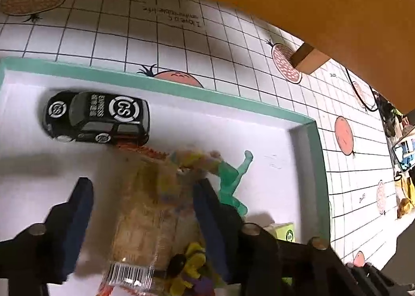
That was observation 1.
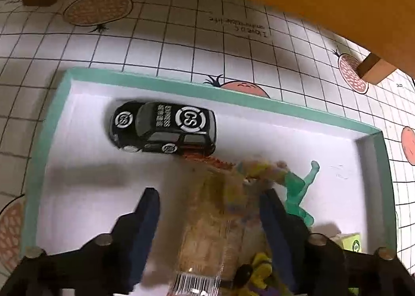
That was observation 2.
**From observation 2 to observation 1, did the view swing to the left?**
No.

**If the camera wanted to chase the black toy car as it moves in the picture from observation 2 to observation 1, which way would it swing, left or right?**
Left.

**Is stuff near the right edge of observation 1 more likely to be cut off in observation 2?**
Yes.

